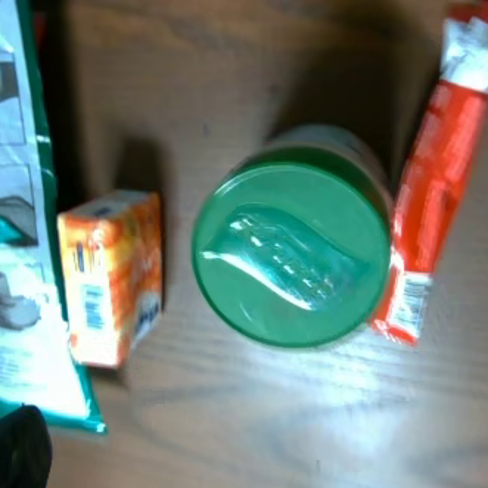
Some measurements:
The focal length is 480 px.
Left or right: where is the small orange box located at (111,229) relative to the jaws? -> Left
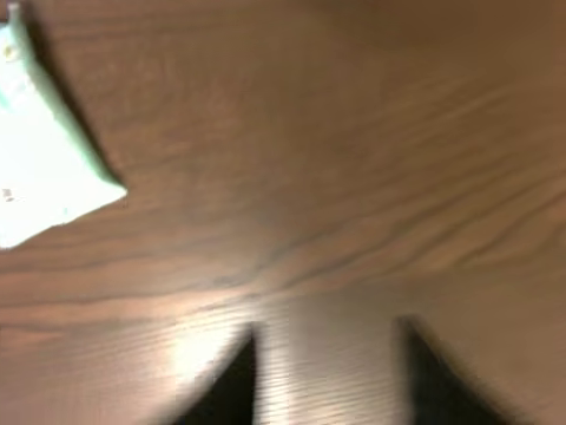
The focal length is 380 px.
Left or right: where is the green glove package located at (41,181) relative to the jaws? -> Left
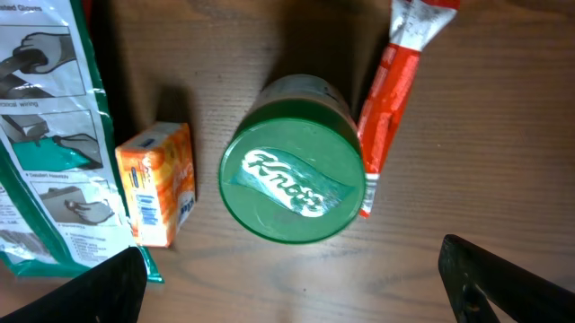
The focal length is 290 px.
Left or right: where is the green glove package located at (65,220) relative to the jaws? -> Left
